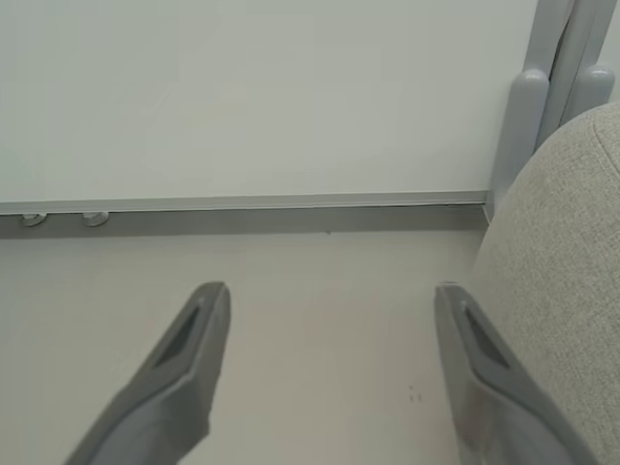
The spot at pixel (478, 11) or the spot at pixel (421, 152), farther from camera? spot at pixel (421, 152)
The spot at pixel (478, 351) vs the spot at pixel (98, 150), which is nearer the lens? spot at pixel (478, 351)
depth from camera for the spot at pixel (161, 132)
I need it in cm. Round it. 61
